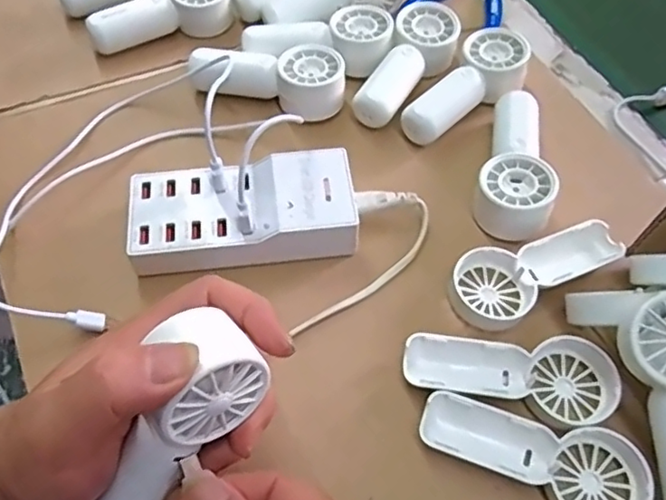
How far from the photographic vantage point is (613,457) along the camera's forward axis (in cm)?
31.4

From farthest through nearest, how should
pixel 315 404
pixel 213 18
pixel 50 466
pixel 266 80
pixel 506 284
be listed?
1. pixel 213 18
2. pixel 266 80
3. pixel 506 284
4. pixel 315 404
5. pixel 50 466

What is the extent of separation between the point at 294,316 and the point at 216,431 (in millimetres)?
107

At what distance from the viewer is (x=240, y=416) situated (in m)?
0.255

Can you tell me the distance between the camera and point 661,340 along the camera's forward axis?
11.64 inches

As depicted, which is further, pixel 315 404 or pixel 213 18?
pixel 213 18

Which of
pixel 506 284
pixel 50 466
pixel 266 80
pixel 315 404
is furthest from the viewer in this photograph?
pixel 266 80

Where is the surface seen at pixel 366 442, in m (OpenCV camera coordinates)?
(0.017, 0.101, 0.320)

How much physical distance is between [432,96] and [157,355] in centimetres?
28.0

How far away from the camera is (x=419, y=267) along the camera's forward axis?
372mm

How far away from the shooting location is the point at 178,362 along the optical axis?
0.216 meters

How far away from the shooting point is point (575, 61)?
0.478 meters

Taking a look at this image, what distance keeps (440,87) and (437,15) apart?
69 millimetres

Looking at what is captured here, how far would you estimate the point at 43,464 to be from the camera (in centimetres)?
21.8

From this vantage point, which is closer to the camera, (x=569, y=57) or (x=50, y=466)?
(x=50, y=466)

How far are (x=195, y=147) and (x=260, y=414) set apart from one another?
0.226 meters

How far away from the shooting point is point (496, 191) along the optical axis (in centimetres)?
37.3

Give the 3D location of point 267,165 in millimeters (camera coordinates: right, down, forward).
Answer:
(-41, -52, 377)

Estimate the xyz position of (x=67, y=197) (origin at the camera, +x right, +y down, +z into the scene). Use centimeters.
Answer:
(-16.8, -3.3, 38.3)

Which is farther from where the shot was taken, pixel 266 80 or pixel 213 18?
pixel 213 18

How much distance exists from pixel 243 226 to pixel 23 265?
13.8 centimetres

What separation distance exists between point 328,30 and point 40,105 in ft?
0.705

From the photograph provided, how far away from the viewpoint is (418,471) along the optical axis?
0.314 m
